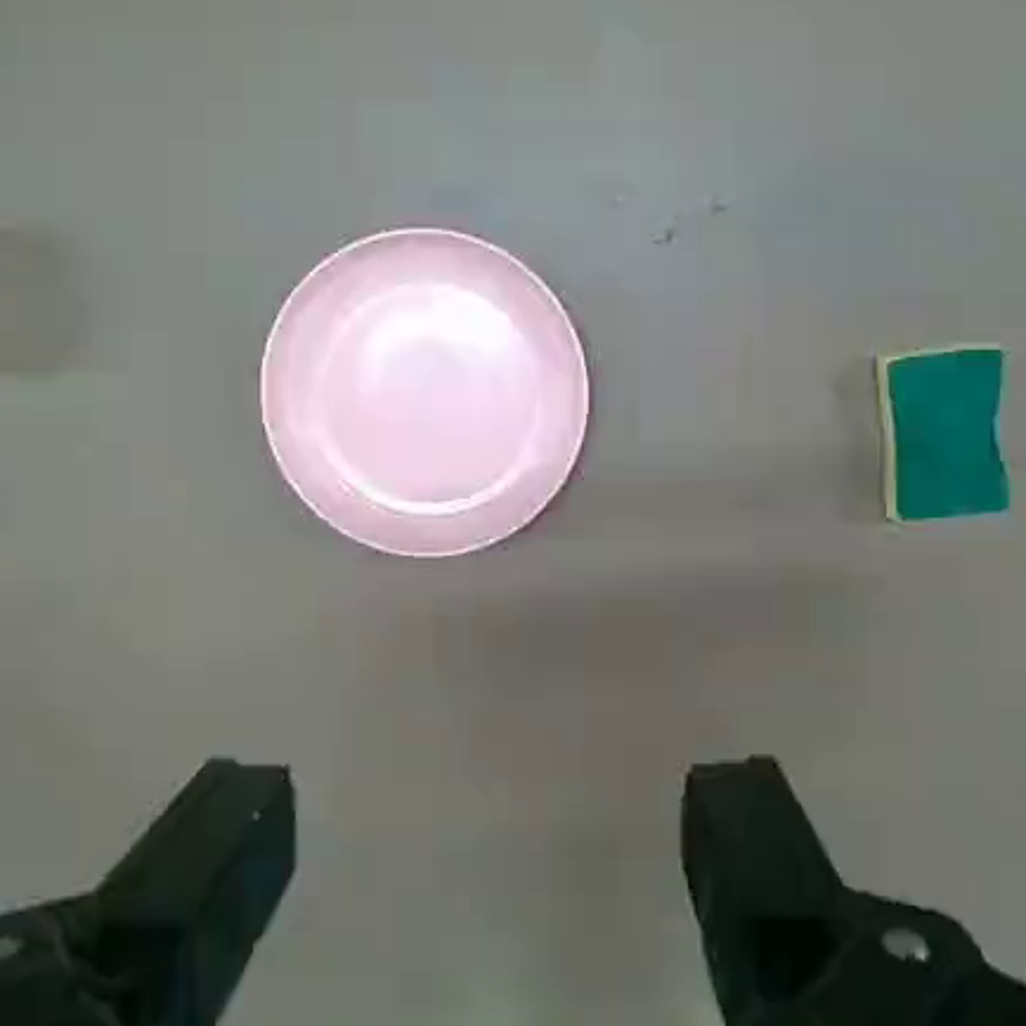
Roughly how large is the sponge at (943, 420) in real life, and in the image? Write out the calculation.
True size ≈ 10.0 cm
Edge pixels: (939, 352), (949, 517)
Apparent size = √((949 - 939)² + (517 - 352)²) = 165 px
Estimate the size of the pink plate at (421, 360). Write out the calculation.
True size ≈ 19.7 cm
Edge pixels: (425, 230), (425, 554)
Apparent size = 554 - 230 = 324 px
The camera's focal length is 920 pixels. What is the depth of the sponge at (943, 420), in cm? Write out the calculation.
Distance from the camera = focal length · true size / apparent size = 920 · 10.0 / 165 = 55.8 cm
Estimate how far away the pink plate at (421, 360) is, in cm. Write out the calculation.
Distance from the camera = focal length · true size / apparent size = 920 · 19.7 / 324 = 55.9 cm
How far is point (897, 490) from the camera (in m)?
0.56
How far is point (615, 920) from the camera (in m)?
0.63
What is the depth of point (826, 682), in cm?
60.3
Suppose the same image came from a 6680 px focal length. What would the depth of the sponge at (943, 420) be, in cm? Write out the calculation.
Distance from the camera = focal length · true size / apparent size = 6680 · 10.0 / 165 = 404.8 cm
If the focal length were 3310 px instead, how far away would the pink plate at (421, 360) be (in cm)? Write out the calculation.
Distance from the camera = focal length · true size / apparent size = 3310 · 19.7 / 324 = 201.3 cm
